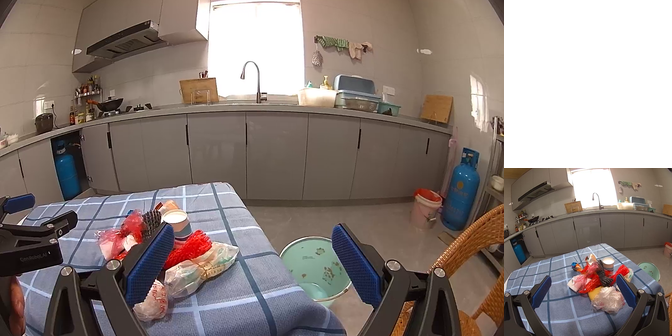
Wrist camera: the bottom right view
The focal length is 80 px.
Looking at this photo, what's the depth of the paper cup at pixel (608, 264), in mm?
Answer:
Roughly 319 millimetres from the viewpoint.
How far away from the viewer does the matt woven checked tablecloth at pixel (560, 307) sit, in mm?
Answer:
The camera is 239 millimetres from the matt woven checked tablecloth at pixel (560, 307).
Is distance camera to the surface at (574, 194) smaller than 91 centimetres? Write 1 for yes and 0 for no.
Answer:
0
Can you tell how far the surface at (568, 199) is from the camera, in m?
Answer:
It's roughly 1.498 metres from the lens.
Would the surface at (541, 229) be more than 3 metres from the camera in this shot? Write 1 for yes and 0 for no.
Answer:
0
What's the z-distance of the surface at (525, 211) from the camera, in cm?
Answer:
It's 159.2 centimetres away.
